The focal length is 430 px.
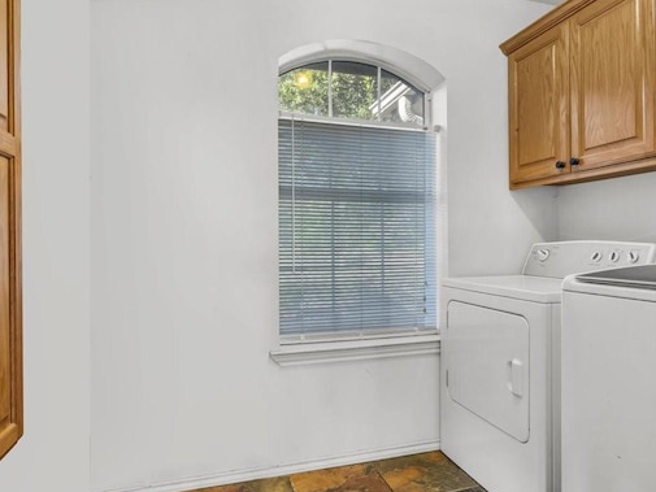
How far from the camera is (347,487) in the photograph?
1.96 m

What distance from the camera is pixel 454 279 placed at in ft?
7.09

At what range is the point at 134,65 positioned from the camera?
1.88 meters

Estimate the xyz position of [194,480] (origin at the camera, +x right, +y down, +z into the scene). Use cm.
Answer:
(-60, 105, 196)

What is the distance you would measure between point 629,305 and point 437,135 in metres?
1.45

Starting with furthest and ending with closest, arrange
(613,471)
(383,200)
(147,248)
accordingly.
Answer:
(383,200)
(147,248)
(613,471)

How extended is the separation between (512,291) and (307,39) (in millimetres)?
1510

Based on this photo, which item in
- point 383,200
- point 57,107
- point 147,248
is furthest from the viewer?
point 383,200

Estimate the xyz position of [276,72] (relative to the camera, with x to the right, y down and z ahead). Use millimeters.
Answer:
(-244, -826, 2044)

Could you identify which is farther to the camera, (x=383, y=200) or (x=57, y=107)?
(x=383, y=200)

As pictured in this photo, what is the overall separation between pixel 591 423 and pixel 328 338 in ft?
4.06

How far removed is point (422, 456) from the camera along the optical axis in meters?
2.22

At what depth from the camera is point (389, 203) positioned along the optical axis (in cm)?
234

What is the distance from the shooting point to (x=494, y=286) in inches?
73.6

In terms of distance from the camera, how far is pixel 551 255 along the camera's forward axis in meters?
2.23

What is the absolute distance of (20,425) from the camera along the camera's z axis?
1.14m

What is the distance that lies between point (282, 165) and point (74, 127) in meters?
0.90

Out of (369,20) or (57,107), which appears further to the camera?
(369,20)

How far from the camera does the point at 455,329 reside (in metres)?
2.12

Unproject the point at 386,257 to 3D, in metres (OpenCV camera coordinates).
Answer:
(0.32, 0.06, 2.35)

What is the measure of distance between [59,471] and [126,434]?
0.95 ft

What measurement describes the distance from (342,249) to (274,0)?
4.10ft

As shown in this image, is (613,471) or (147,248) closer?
(613,471)
